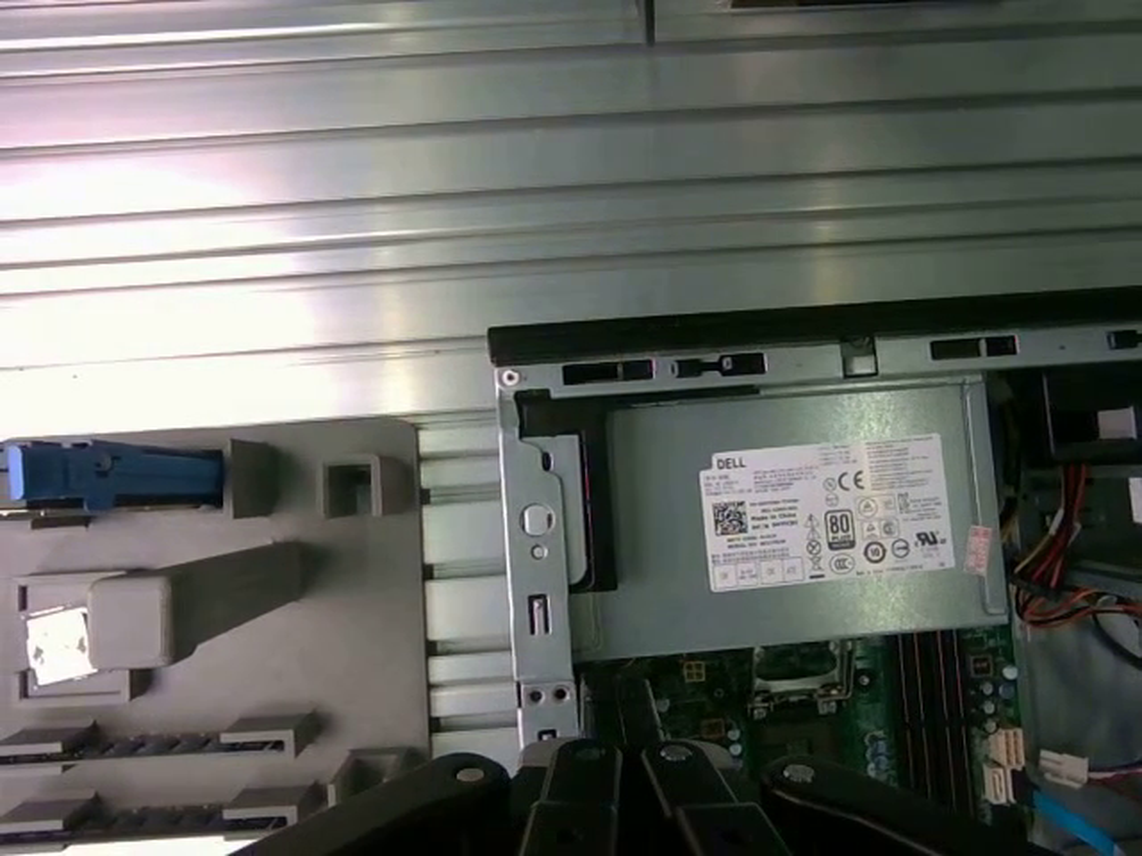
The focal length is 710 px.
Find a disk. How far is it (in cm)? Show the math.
Position in the image: (111, 471)
Endpoints: (114, 443), (114, 509)
Size in pixels = 509 − 443 = 66 px
Real size ≈ 2.4 cm
Distance from the camera = focal length × real size ÷ size in pixels = 710 × 2.4 ÷ 66 = 25.8 cm
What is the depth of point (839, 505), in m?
0.218
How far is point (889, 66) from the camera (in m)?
0.392
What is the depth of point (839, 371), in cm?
21.1
